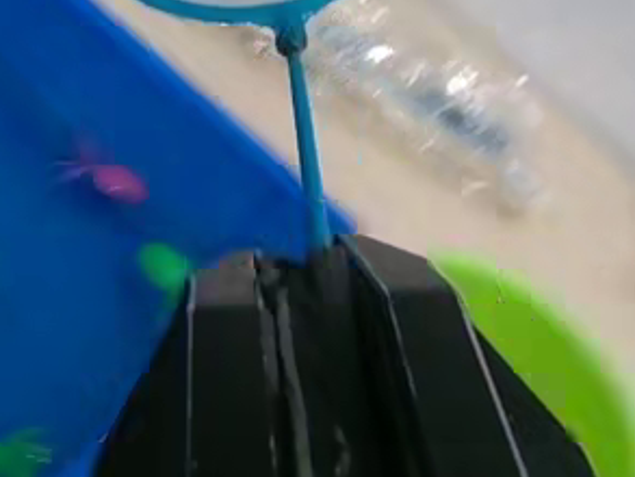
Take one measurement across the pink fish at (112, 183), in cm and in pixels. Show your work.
Physical size ≈ 3.4 cm
Edges: (73, 160), (142, 201)
Size in pixels = √((142 - 73)² + (201 - 160)²) = 80 px
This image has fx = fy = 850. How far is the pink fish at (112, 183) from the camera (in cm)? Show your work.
Distance from the camera = focal length × physical size / size in pixels = 850 × 3.4 / 80 = 36.1 cm
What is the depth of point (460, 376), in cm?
6.5
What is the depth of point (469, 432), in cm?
6.2
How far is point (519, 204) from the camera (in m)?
0.58
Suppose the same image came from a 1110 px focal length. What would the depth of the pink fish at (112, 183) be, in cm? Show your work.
Distance from the camera = focal length × physical size / size in pixels = 1110 × 3.4 / 80 = 47.2 cm
